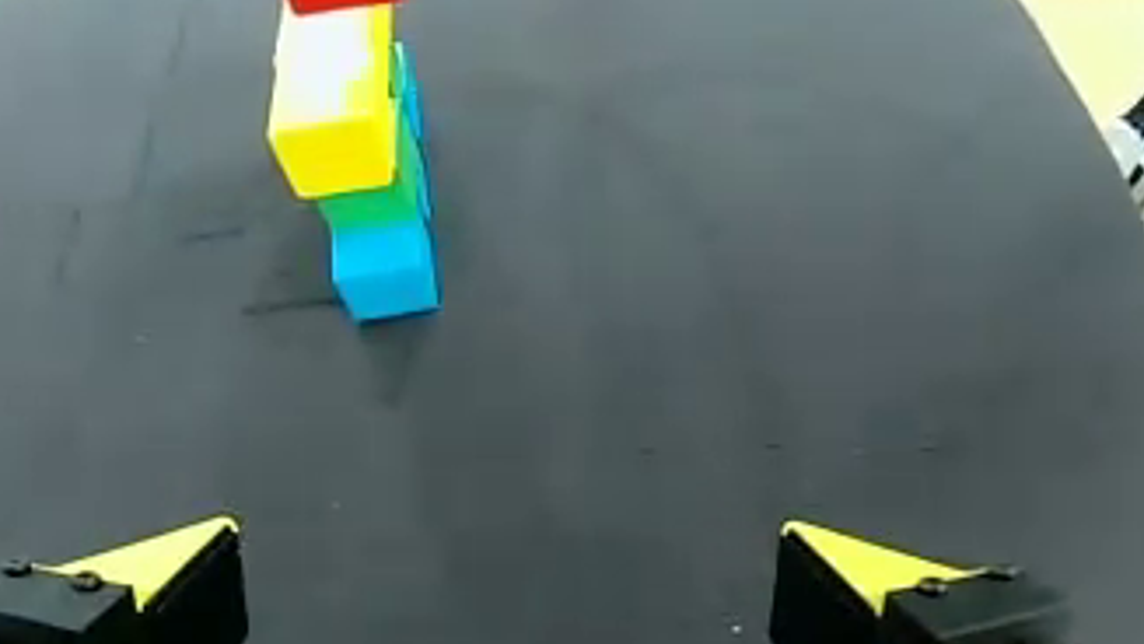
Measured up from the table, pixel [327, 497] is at 0.000m.
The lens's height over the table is 0.229m.
